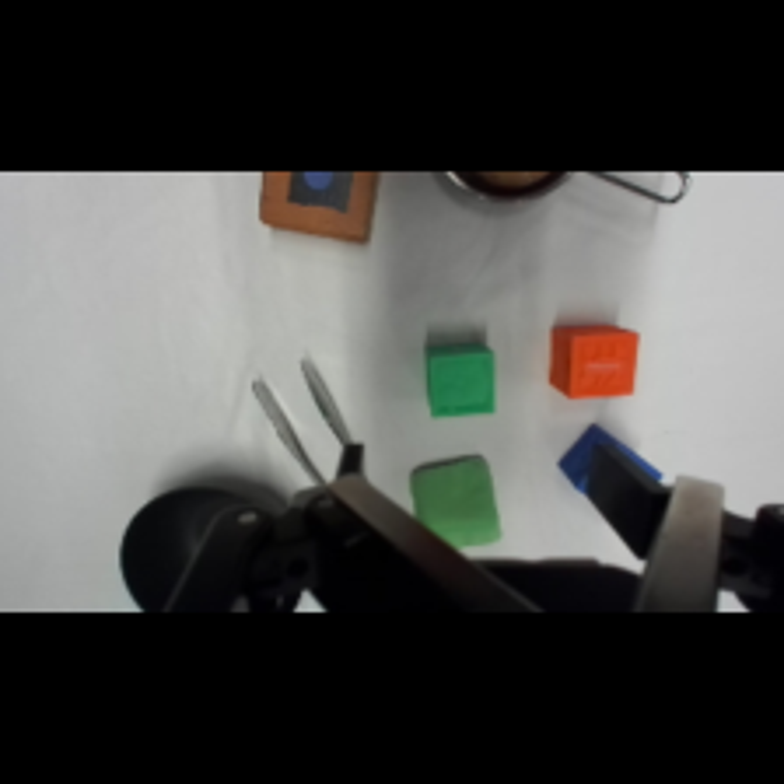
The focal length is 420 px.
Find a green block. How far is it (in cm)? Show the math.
Location: (460, 376)
Endpoints: (428, 381), (491, 381)
Size in pixels = 491 - 428 = 63 px
Actual size ~ 5.5 cm
Depth = focal length * actual size / size in pixels = 420 * 5.5 / 63 = 36.7 cm
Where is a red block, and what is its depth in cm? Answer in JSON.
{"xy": [593, 362], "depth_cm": 36.3}
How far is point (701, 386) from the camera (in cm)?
42.1
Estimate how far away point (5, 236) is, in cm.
39.2
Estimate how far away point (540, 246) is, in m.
0.389
